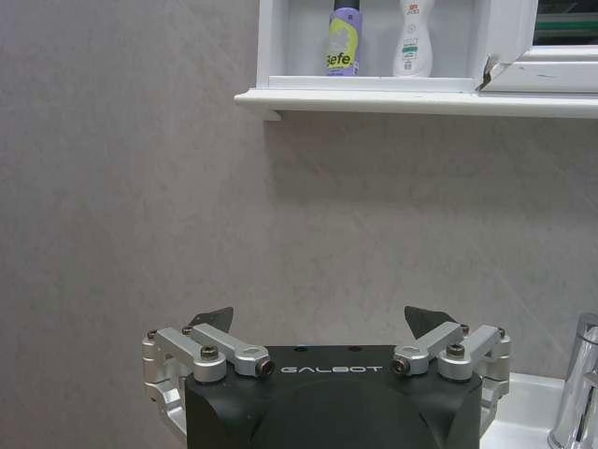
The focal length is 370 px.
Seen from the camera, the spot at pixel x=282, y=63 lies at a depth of 50.6 cm.
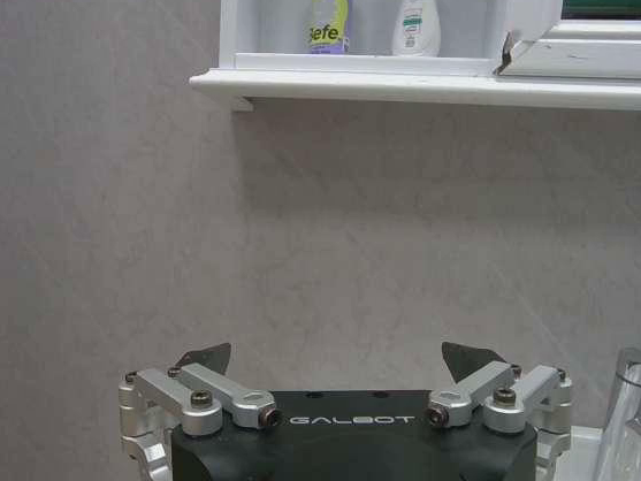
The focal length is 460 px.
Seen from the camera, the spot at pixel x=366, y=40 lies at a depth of 51.4 cm.
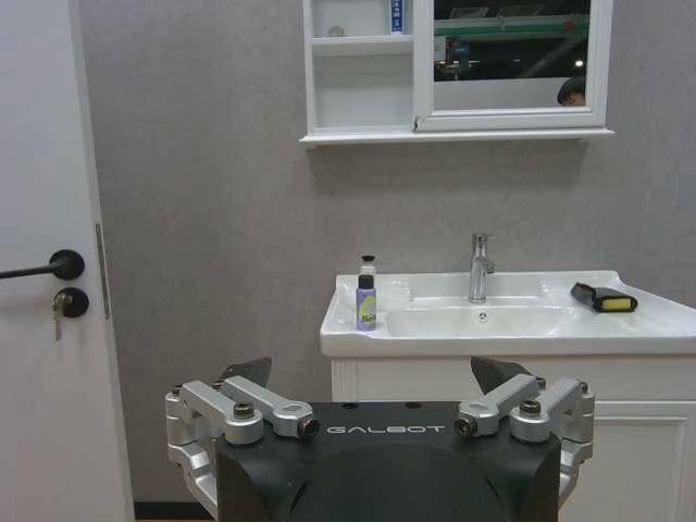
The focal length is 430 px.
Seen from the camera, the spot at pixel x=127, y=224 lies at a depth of 120.9 cm.
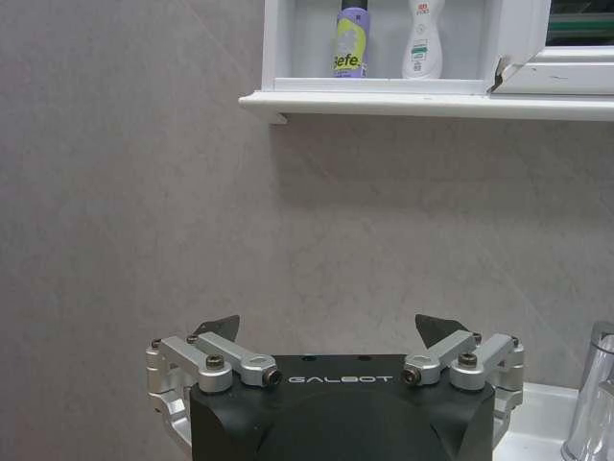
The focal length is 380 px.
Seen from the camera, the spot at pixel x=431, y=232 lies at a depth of 54.1 cm.
